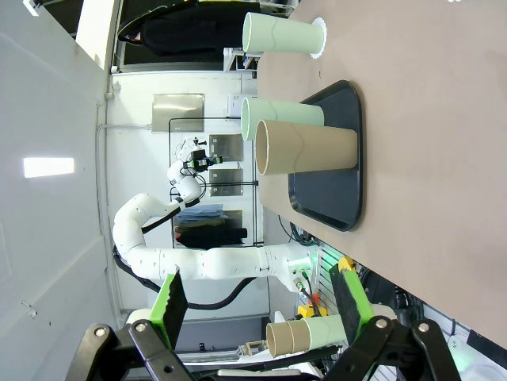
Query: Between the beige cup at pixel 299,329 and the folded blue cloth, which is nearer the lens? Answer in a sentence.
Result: That would be the beige cup.
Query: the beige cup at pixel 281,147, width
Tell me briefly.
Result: 70 mm wide.
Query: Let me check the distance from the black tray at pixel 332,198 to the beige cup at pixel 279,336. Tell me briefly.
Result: 348 mm or so.
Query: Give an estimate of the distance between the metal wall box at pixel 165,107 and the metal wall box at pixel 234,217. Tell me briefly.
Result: Roughly 2120 mm.
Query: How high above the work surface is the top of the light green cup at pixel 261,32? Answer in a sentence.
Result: It reaches 159 mm.
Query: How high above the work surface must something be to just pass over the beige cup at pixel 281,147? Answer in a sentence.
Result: It reaches 161 mm.
